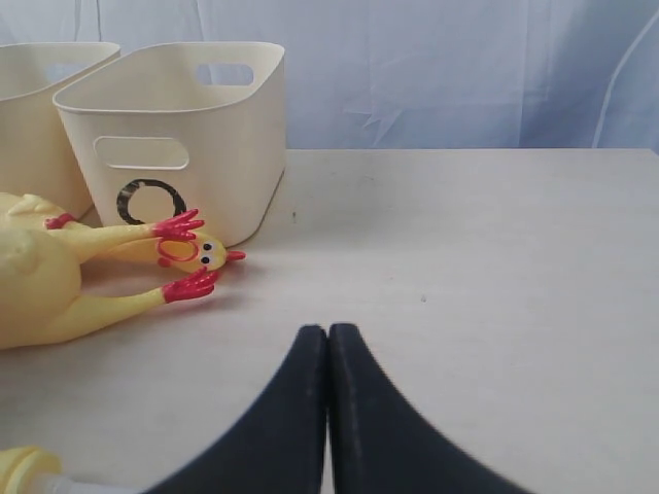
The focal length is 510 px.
### If the camera image were accidentally flipped horizontally once, which side of the gripper would the chicken located at (44, 309) be on, right or left?
right

### Would you need to subtract from the chicken located at (44, 309)'s x-coordinate to reach the centre's x?
no

### Of the right or left border of the picture, which does the bin located at (170, 138) sit away from?
right

